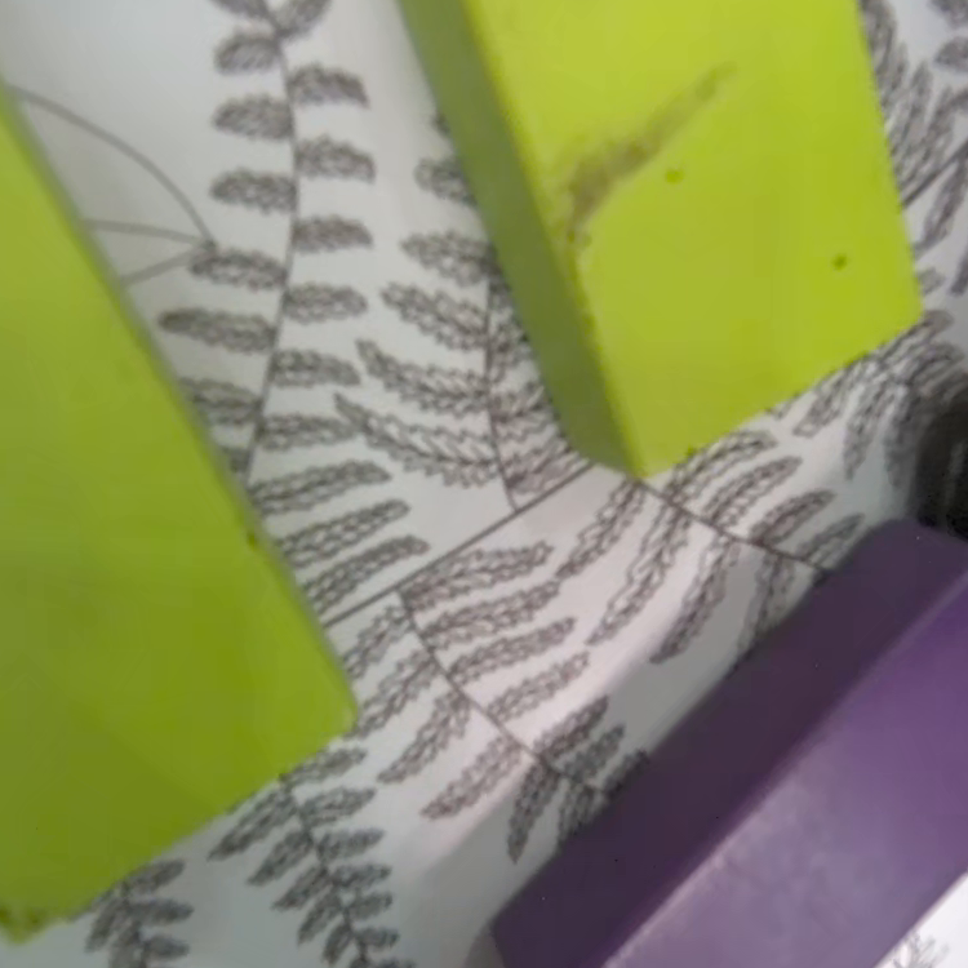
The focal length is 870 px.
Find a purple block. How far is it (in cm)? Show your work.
Location: (882, 736)
Edges: (685, 718), (907, 932)
Apparent size = sqrt((907 - 685)^2 + (932 - 718)^2) = 308 px
Real size ≈ 3.1 cm
Depth = focal length * real size / apparent size = 870 * 3.1 / 308 = 8.8 cm
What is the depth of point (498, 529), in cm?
8.3
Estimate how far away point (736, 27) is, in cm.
6.3
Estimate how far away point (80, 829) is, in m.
0.062
